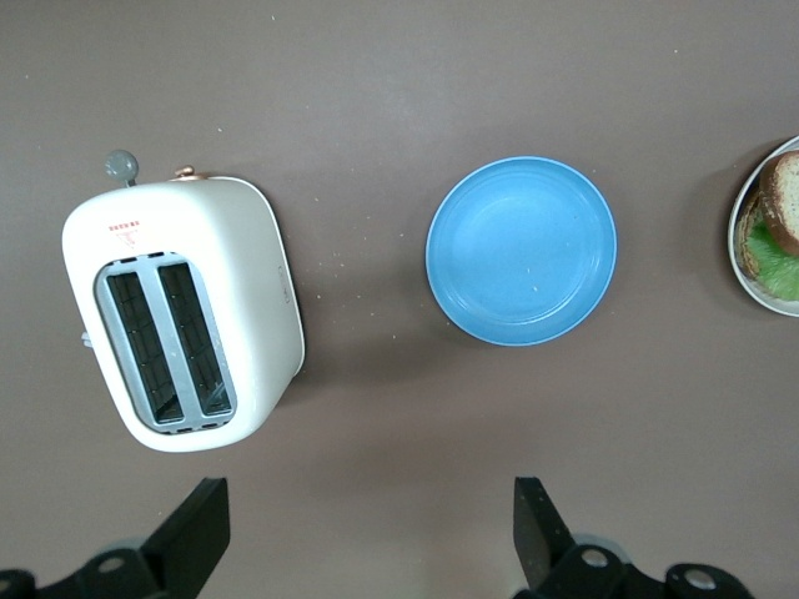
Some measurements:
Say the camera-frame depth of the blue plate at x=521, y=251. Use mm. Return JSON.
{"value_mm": 521}
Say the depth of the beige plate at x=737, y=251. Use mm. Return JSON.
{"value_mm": 510}
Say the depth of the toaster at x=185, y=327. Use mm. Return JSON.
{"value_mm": 401}
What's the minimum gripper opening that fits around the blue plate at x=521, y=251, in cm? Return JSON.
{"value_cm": 19.9}
